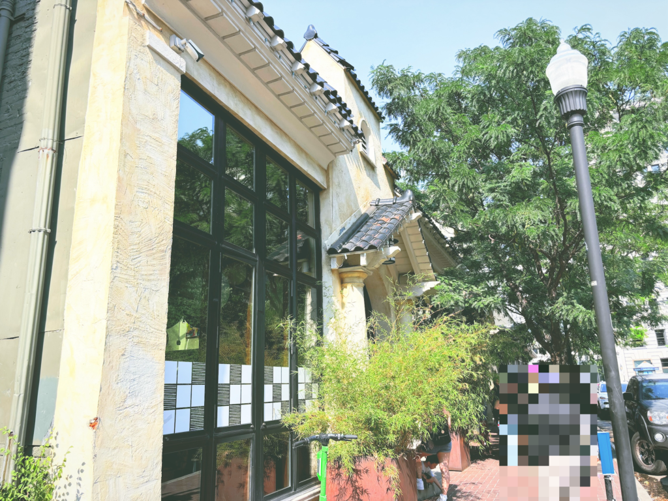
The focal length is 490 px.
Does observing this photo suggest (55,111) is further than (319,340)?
No

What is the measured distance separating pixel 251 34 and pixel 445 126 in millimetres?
8651

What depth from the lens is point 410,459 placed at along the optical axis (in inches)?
244

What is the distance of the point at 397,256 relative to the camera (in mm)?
11445

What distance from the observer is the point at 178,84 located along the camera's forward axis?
5.02 metres

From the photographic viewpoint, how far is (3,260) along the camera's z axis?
14.2 ft

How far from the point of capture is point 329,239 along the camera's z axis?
8.63 meters

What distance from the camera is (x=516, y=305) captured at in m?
12.9

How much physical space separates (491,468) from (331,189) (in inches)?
288

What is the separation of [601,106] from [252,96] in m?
8.61

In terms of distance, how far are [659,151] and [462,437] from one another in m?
7.20

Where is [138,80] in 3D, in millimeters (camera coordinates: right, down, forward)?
(-1759, -1530, 4438)

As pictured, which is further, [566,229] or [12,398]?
[566,229]

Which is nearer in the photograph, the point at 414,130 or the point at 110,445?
the point at 110,445

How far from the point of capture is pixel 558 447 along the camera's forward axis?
3314 mm

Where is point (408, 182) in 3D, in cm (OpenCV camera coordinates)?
(218, -201, 1452)

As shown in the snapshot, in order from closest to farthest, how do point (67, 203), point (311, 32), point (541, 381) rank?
point (541, 381)
point (67, 203)
point (311, 32)

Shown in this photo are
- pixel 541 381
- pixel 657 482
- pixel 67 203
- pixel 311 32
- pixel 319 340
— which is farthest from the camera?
pixel 311 32

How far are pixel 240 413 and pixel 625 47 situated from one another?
11.9m

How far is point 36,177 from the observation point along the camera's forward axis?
4.34 meters

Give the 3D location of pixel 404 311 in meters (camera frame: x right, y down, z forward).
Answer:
(1.21, 1.05, 8.45)

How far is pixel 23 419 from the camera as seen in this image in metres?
3.73

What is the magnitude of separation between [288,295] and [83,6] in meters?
4.23
